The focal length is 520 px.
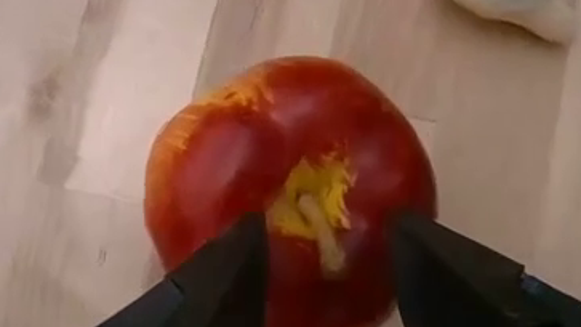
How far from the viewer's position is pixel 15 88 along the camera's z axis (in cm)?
18.4

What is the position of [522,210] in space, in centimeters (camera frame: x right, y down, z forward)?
(9.0, 1.8, 20.5)

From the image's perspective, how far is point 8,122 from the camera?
7.22 inches

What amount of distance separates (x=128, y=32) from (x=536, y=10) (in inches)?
5.82

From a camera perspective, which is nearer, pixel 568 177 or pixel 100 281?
pixel 100 281

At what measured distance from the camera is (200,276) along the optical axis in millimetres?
74

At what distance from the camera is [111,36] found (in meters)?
0.189

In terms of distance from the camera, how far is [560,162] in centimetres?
20.8

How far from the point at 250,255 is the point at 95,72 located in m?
0.129

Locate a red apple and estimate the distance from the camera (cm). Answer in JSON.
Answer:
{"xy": [292, 199], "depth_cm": 10.9}

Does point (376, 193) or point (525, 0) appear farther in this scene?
point (525, 0)

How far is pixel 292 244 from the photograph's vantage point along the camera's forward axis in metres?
0.107

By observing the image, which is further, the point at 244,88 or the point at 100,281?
the point at 100,281

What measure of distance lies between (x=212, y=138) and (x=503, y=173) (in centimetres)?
13.8

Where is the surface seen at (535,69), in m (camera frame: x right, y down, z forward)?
(0.098, -0.038, 0.209)

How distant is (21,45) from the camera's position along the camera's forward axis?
18.5 centimetres

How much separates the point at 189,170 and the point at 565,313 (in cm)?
7.3

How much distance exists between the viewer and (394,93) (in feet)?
0.661
